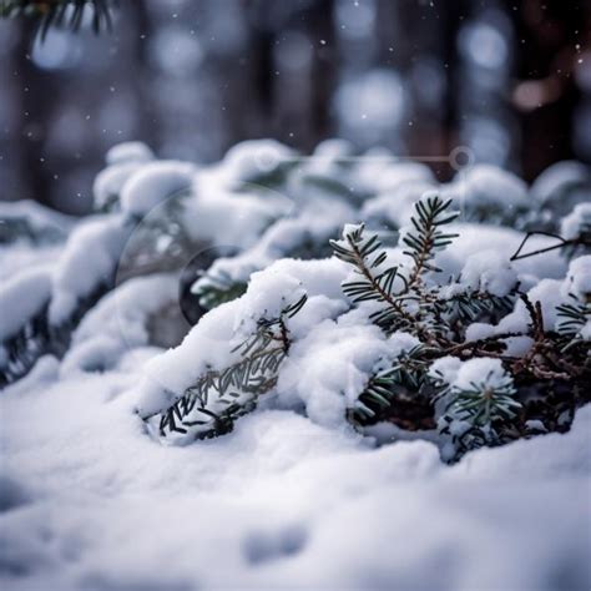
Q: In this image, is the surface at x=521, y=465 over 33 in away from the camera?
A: no
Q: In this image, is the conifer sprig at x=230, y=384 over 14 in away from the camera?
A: yes
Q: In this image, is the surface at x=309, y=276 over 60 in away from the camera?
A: no
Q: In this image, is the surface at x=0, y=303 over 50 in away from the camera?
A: no
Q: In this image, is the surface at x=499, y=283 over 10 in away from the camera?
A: yes
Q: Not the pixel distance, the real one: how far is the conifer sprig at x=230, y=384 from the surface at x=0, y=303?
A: 0.313 m
